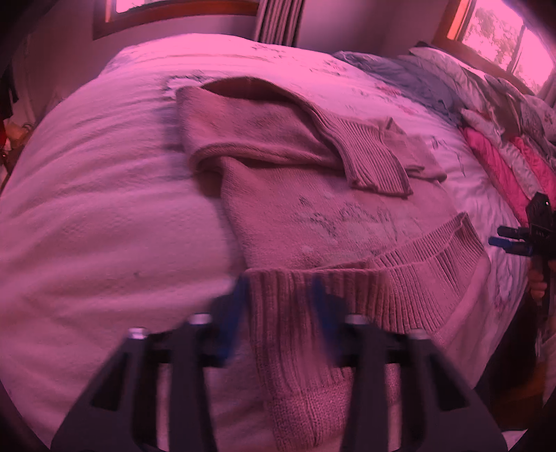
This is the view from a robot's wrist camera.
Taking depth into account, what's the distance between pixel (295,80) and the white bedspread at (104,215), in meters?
0.505m.

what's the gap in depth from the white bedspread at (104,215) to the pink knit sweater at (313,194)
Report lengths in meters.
0.073m.

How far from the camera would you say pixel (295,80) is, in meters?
0.436m.

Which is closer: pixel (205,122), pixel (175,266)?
Pixel (175,266).

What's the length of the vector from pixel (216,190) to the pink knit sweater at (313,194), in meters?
0.091m.

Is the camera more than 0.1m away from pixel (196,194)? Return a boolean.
True

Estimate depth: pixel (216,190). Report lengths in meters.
0.178m.

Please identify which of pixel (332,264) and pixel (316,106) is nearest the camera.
Pixel (332,264).

